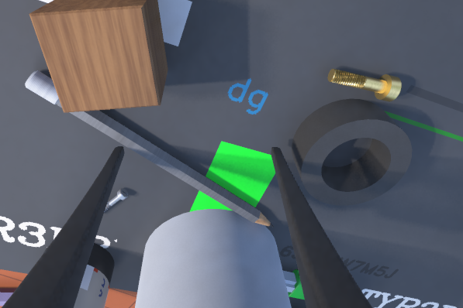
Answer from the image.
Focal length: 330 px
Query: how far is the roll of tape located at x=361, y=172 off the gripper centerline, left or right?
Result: Right by 83 millimeters
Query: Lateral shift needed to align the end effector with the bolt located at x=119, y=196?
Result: Left by 42 millimeters
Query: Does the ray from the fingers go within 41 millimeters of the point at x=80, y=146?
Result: No
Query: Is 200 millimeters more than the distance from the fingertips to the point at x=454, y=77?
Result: Yes
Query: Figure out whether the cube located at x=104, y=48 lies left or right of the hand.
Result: Left
